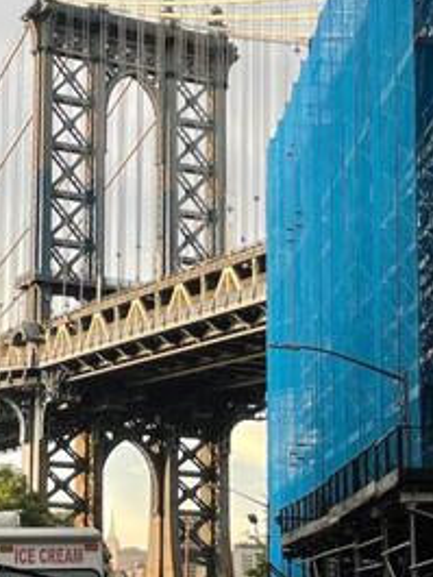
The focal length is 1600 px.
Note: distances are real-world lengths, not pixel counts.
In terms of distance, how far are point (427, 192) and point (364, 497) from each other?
31.0 feet

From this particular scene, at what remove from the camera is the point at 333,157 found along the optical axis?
51.2 m

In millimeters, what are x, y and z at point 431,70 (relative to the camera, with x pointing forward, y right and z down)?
(40543, 5311, -5370)

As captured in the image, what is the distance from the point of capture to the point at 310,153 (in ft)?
181

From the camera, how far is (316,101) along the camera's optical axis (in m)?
54.7

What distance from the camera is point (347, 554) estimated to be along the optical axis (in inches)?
1662

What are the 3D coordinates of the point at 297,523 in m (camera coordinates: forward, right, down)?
(47.13, 2.37, 6.91)

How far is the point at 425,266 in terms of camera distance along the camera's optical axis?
129 feet

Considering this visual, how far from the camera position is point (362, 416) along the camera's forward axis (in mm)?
44008

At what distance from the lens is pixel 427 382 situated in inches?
1520

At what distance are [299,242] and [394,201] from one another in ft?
55.4

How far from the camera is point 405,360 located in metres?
38.8

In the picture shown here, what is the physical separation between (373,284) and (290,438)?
50.3 feet

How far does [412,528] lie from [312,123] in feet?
89.1

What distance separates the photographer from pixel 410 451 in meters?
36.9

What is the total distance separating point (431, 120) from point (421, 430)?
25.9 ft

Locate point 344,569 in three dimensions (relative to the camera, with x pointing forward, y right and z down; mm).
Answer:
(46122, 3697, 8076)
